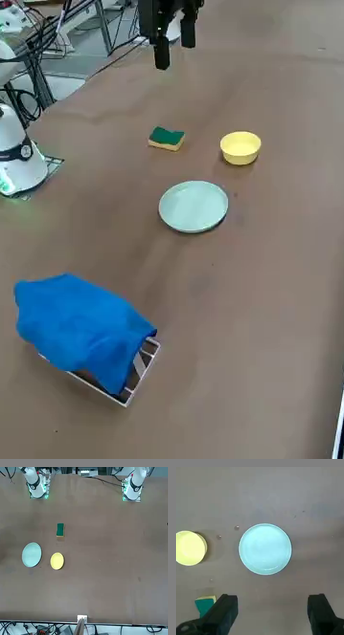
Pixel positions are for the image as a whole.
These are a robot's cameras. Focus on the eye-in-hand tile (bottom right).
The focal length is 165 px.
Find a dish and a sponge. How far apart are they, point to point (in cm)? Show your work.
Dish: at (187, 548), depth: about 58.2 cm
Sponge: at (205, 605), depth: about 60.1 cm
Gap across the image: about 21.8 cm
Depth gap = 60.1 - 58.2 = 1.9 cm
Total distance = sqrt(gap across the image^2 + depth gap^2) = sqrt(21.8^2 + 1.9^2) = 21.9 cm
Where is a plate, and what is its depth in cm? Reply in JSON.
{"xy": [265, 549], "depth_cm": 59.1}
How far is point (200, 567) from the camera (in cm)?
60.2
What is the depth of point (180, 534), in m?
0.549
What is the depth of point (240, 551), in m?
0.576
